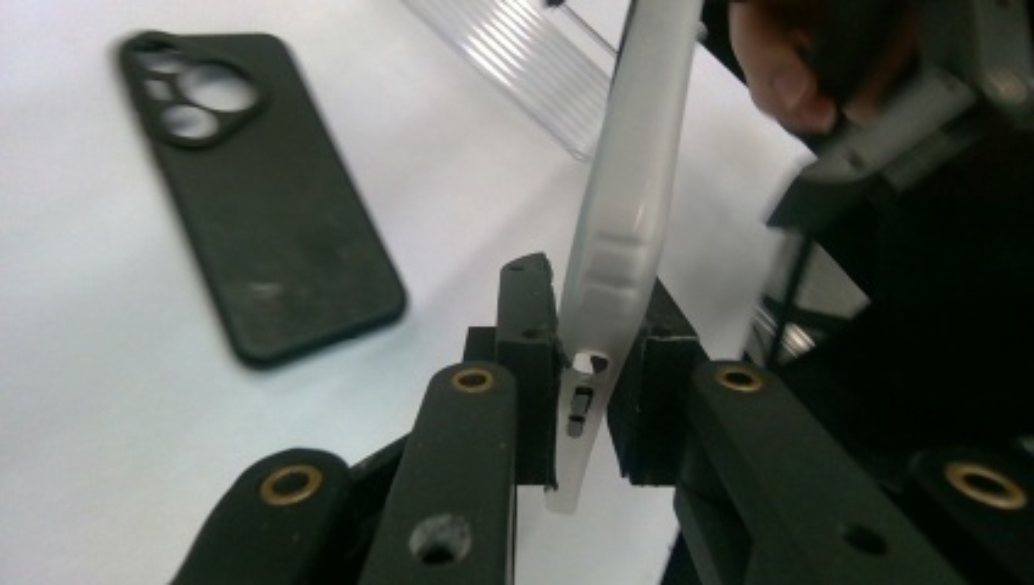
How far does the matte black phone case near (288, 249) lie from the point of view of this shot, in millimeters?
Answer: About 229 mm.
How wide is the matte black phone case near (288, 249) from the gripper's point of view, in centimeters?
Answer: About 7.3 cm.
